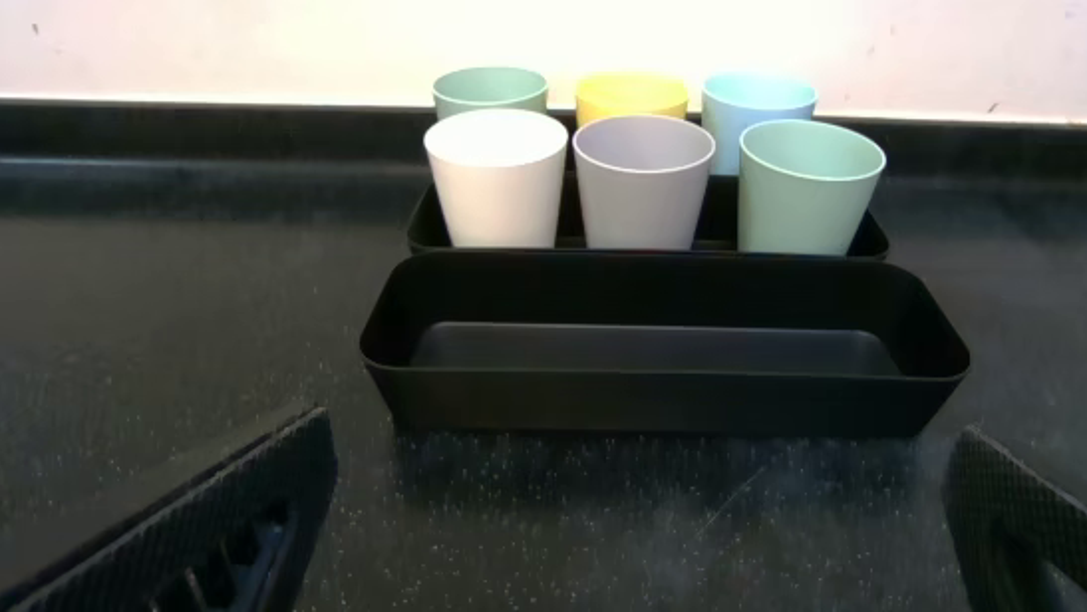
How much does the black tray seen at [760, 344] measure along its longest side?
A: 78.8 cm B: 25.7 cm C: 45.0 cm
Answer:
B: 25.7 cm
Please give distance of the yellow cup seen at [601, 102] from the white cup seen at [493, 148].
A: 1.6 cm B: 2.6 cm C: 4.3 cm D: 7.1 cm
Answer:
D: 7.1 cm
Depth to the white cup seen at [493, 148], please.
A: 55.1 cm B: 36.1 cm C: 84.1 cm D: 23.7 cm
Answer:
B: 36.1 cm
